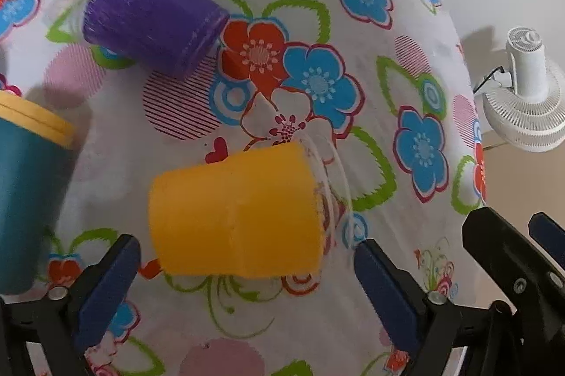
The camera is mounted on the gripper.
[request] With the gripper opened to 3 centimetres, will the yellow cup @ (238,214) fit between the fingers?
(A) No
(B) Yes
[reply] A
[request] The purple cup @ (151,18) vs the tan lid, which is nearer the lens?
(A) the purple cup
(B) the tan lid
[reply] B
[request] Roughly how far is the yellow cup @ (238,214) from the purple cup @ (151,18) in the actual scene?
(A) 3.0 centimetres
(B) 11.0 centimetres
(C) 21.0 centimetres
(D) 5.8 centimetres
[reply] B
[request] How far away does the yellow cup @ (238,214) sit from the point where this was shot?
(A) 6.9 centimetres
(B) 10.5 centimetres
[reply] B
